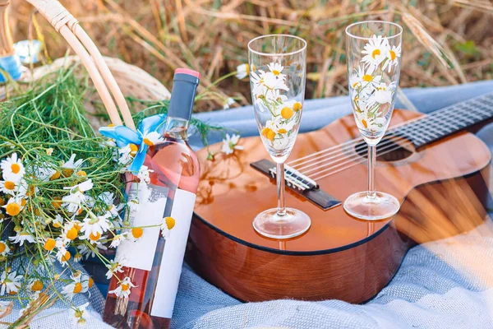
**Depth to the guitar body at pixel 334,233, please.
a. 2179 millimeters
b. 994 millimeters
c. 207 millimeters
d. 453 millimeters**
b. 994 millimeters

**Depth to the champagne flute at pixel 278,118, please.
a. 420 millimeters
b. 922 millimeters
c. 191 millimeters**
b. 922 millimeters

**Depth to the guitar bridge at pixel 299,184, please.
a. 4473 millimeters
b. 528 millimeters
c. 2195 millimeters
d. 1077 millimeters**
d. 1077 millimeters

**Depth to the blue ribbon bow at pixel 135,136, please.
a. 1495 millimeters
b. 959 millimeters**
b. 959 millimeters

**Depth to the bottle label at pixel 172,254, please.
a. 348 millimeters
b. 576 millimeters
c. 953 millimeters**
c. 953 millimeters

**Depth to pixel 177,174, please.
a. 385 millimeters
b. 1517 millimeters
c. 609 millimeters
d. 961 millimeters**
d. 961 millimeters

